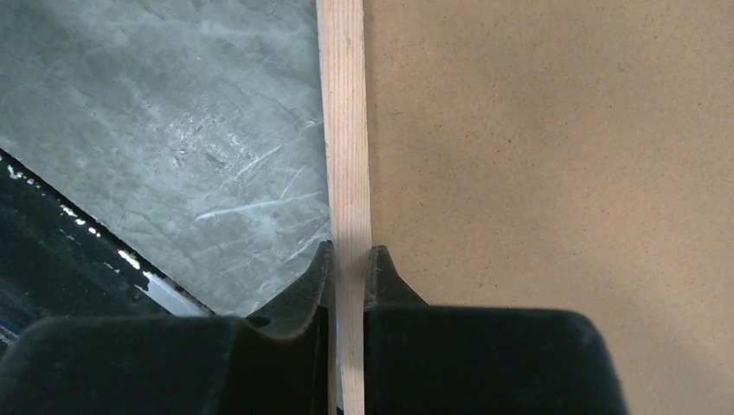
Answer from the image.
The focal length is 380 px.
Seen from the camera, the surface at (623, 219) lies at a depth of 16.8 centimetres.
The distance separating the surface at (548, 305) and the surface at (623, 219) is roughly 5.2 centimetres.
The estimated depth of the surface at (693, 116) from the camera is 15.7 centimetres.
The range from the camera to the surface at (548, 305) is 17.6 centimetres.
